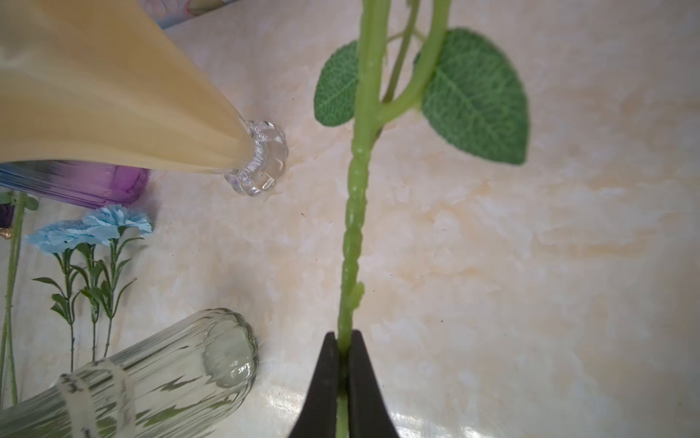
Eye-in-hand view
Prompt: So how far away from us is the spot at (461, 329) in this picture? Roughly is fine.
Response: 22 centimetres.

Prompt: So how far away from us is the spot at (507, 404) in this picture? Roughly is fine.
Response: 21 centimetres.

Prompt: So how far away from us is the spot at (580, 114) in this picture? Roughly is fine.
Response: 21 centimetres.

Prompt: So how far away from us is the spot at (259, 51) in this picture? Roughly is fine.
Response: 34 centimetres.

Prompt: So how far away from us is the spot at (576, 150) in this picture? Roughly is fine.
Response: 21 centimetres.

